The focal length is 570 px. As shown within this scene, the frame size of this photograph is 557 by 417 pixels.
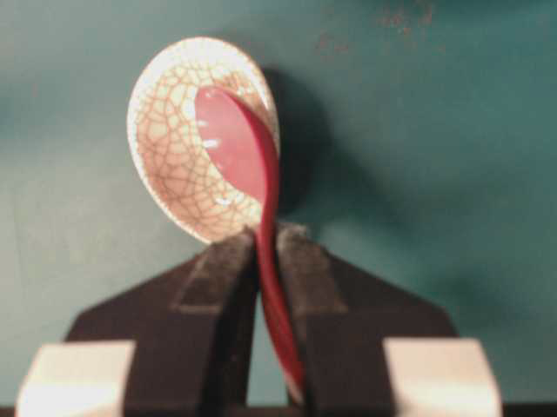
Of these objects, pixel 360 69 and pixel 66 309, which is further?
pixel 66 309

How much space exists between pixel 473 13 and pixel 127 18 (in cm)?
15.6

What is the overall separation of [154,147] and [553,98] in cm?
15.1

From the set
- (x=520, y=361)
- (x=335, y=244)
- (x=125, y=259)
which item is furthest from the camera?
(x=125, y=259)

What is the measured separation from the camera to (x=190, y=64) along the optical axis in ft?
0.738

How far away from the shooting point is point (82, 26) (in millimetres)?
276

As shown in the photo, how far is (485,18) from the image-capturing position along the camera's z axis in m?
0.214

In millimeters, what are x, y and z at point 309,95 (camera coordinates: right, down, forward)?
(14, -49, 232)

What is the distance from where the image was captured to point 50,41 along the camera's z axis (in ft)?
0.921

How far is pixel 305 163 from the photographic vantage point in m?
0.228

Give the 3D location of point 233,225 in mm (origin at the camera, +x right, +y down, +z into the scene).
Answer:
(-16, 3, 217)

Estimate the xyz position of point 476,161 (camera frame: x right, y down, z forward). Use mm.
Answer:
(74, -20, 207)

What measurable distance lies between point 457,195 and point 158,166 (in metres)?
0.116

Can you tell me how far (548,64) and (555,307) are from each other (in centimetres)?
8.7

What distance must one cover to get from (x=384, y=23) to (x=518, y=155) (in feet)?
0.245

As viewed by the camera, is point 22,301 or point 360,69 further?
point 22,301

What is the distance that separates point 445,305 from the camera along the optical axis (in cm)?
20.3

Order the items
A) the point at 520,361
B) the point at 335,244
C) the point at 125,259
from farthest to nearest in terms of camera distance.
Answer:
the point at 125,259, the point at 335,244, the point at 520,361

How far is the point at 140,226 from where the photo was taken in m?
0.248

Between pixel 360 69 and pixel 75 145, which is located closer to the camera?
pixel 360 69

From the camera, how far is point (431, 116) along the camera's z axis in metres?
0.215

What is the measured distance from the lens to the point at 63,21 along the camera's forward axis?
0.280 meters

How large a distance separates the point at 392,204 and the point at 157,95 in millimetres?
103
